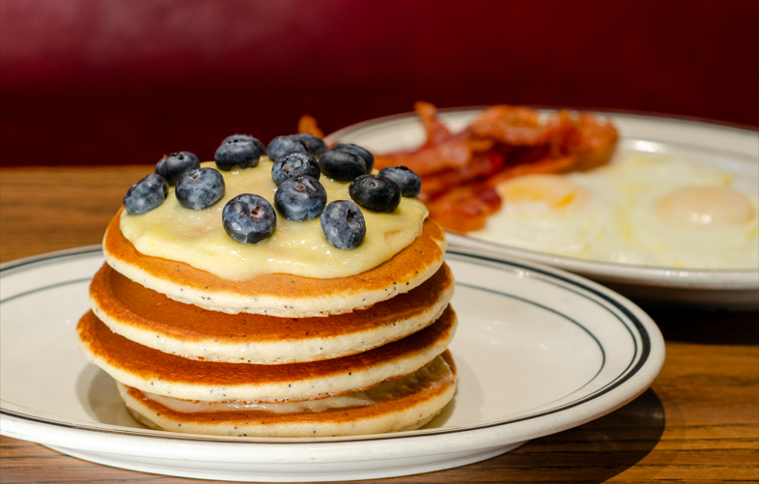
> Determine the distance from the pancake at [259, 376] to the pancake stack at [274, 345]. I need it in inches.
They're about 0.5 inches apart.
> how far away is the pancake at [259, 376] from the camera in this shot
I need it in inches.
12.9 inches, roughly.
> Distance between the blueberry at [249, 218] and the surface at [155, 382] please
I need it in inches.
~2.4 inches
> Can you tell how far the pancake stack at [274, 345] is from the camera (inches)?
Its depth is about 12.7 inches.
> How far does the blueberry at [249, 218] lie from the point of view of this shot (inches)?
Estimated at 12.7 inches.
